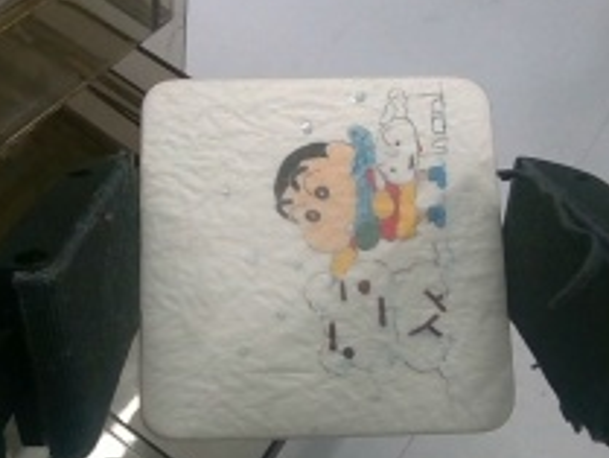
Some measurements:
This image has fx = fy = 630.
Can you tell how far the white card located at (324, 255) is from the camera? Roughly is fine. -> about 11 centimetres
Report the depth value at point (607, 307). Roughly is fine. -> about 8 centimetres
What's the distance from my viewpoint to point (356, 161)? Roughly is fine. -> about 11 centimetres
the camera and point (386, 182) less than 20 centimetres apart? -> yes
